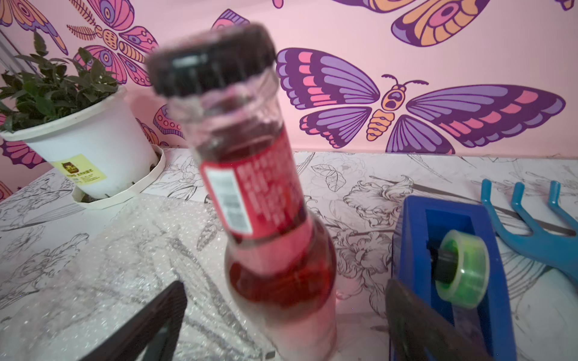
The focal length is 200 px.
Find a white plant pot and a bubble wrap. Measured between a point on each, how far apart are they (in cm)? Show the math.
White plant pot: at (95, 144), depth ≈ 31.4 cm
Bubble wrap: at (161, 243), depth ≈ 27.9 cm
Difference across the image ≈ 18.2 cm
Depth difference = 31.4 − 27.9 = 3.5 cm
Distance = √(difference across the image² + depth difference²) = √(18.2² + 3.5²) = 18.5 cm
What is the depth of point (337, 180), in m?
0.308
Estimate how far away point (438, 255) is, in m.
0.142
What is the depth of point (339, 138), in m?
0.374
